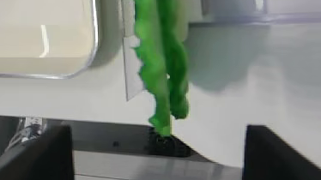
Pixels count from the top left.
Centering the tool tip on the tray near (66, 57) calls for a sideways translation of 6.7 cm to the left.
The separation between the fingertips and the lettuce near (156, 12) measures 5.9 cm.
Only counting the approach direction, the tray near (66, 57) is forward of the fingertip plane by 18.6 cm.
